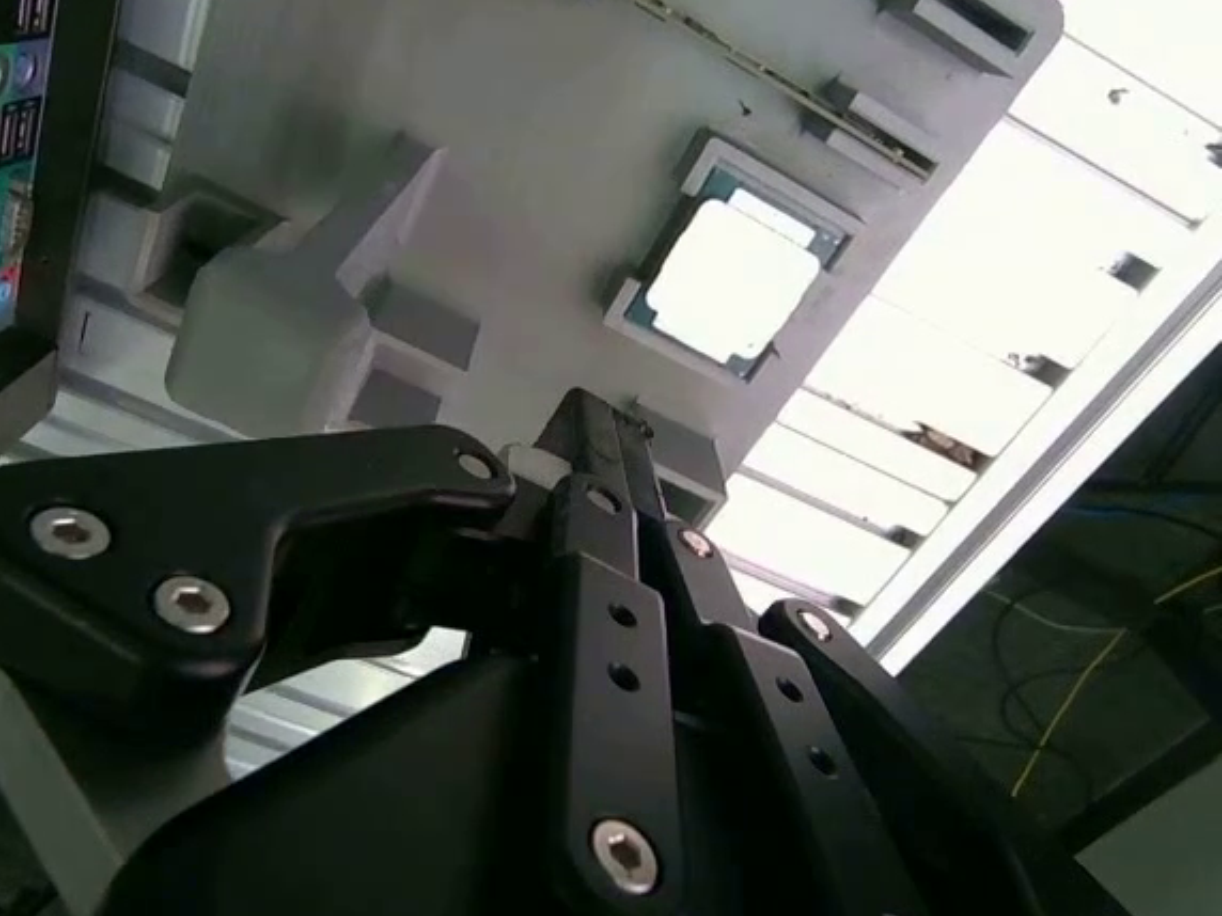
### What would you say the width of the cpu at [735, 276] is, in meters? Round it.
0.04

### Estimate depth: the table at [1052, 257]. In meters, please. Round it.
0.27

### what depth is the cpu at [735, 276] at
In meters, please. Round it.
0.26

